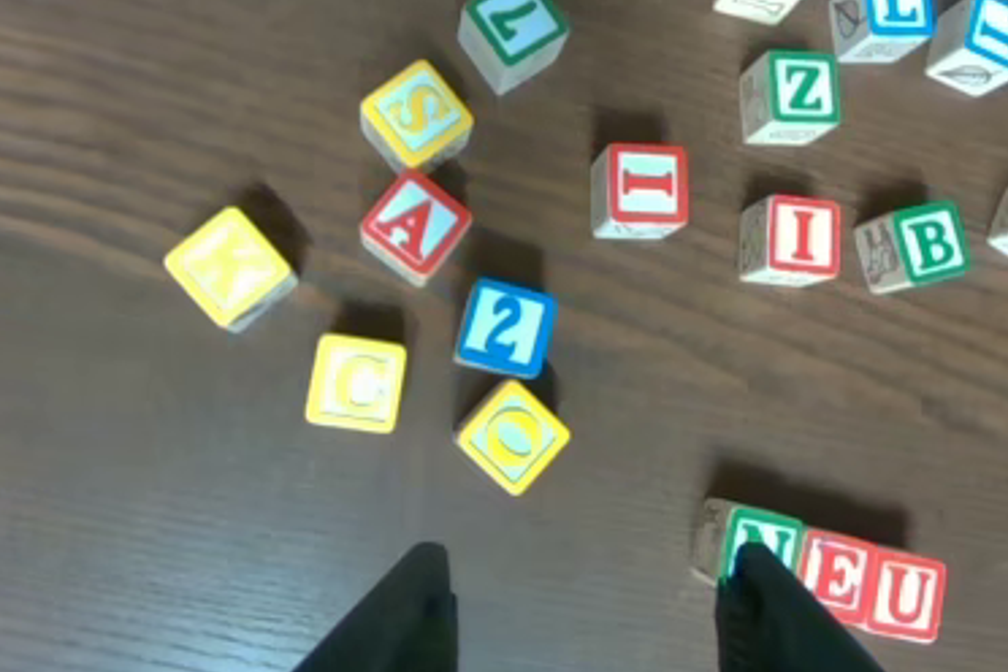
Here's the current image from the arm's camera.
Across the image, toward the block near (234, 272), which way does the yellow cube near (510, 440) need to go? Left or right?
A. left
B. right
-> A
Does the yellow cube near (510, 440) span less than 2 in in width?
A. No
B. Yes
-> B
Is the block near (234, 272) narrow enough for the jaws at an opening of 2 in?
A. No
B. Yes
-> B
